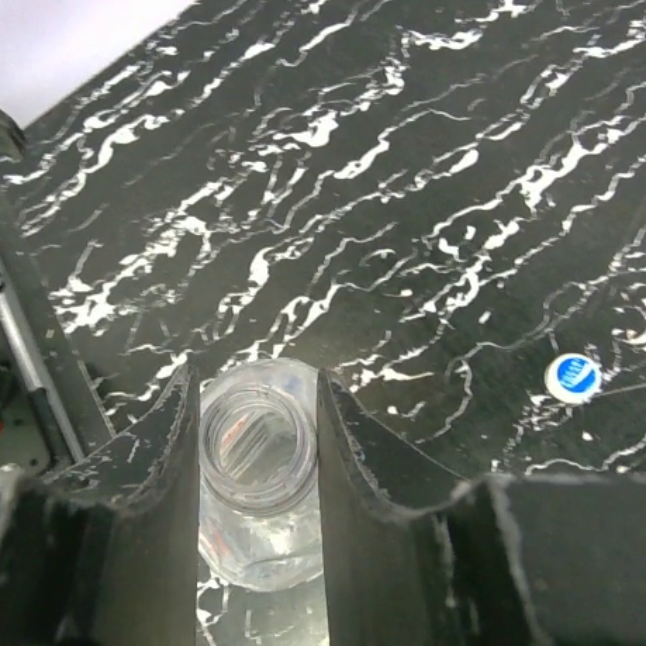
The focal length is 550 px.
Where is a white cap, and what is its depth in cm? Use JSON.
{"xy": [572, 375], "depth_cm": 35.6}
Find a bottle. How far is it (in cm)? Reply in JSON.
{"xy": [259, 513], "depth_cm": 15.0}
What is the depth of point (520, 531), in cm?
3.3
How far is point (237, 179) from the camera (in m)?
0.501
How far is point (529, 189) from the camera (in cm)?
42.3
